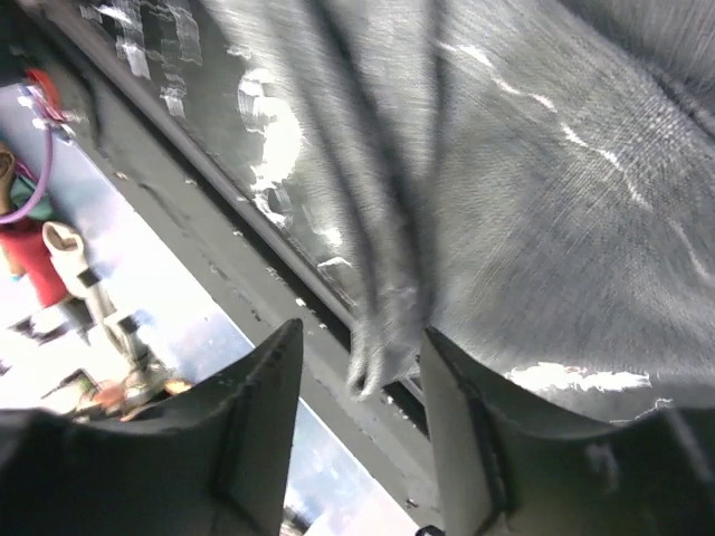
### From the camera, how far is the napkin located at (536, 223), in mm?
The camera is 138 millimetres from the napkin located at (536, 223).

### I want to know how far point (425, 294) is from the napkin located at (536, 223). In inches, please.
Roughly 1.9 inches in a straight line.

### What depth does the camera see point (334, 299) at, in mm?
It's 263 millimetres away.

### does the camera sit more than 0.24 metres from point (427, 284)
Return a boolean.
false

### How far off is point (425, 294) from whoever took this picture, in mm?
That's 168 millimetres.

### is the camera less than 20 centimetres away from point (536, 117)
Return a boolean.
true

